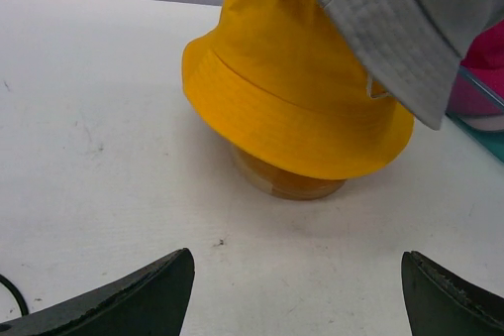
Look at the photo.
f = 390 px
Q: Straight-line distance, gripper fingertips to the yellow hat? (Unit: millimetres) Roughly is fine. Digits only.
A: 197
